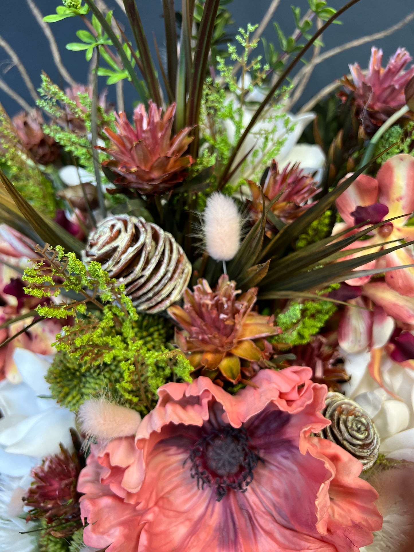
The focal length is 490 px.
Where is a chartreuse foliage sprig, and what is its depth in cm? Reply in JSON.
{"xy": [101, 335], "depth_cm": 29.1}
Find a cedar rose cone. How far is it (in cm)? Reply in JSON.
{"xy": [223, 332], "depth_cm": 28.2}
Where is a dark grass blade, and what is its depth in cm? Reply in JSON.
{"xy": [95, 136], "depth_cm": 28.7}
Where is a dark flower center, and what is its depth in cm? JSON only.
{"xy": [224, 460], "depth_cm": 31.1}
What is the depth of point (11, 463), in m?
0.327
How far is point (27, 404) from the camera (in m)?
0.340
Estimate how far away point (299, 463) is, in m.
0.294
